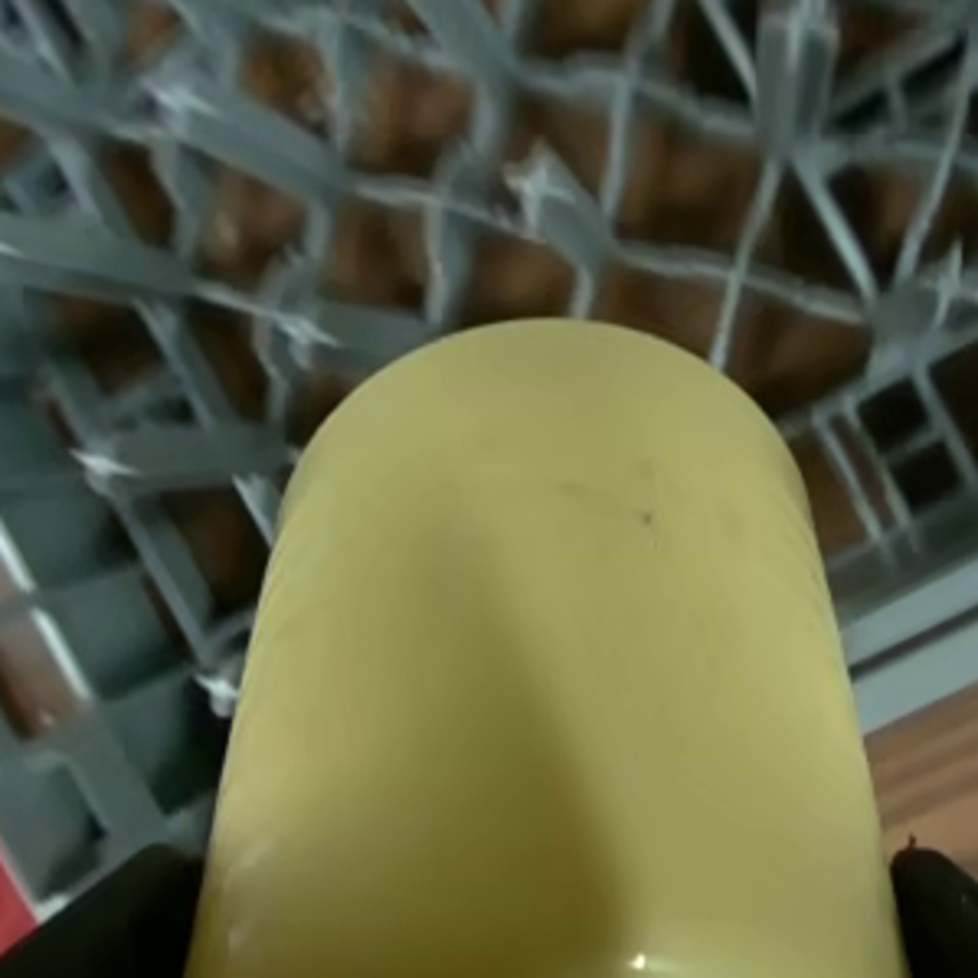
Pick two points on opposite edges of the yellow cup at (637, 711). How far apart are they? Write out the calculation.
Actual span ≈ 5.6 cm
Endpoints: (240, 711), (852, 711)
Apparent span = 852 - 240 = 612 px
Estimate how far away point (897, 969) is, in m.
0.083
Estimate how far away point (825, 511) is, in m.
0.269
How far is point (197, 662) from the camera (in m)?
0.301
